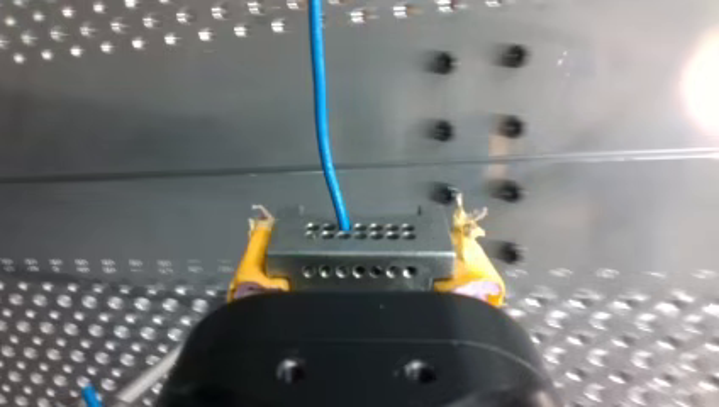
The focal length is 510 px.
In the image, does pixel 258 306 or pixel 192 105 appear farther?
pixel 192 105

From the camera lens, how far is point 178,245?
0.972 ft

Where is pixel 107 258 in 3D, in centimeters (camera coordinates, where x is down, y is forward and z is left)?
(3.0, 31.2, 15.3)

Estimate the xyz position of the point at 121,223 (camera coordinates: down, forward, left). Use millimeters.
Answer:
(8, 302, 140)

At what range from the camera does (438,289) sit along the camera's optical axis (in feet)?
0.390

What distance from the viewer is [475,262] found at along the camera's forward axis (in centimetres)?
12.2

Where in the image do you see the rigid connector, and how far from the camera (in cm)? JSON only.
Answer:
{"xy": [356, 231], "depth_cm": 12.5}

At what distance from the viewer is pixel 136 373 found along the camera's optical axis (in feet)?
1.091

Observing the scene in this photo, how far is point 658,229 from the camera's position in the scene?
0.747 feet

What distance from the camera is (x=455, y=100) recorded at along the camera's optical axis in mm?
235

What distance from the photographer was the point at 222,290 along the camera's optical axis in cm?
29.7

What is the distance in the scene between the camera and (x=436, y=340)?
7.8 centimetres

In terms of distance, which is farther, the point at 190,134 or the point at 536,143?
the point at 190,134

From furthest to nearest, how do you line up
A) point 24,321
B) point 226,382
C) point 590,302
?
point 24,321 → point 590,302 → point 226,382

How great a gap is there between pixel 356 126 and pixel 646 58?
0.128 meters

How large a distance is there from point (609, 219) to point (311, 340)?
0.196 metres

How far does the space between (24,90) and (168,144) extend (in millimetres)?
96

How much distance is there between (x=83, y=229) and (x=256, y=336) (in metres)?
0.277
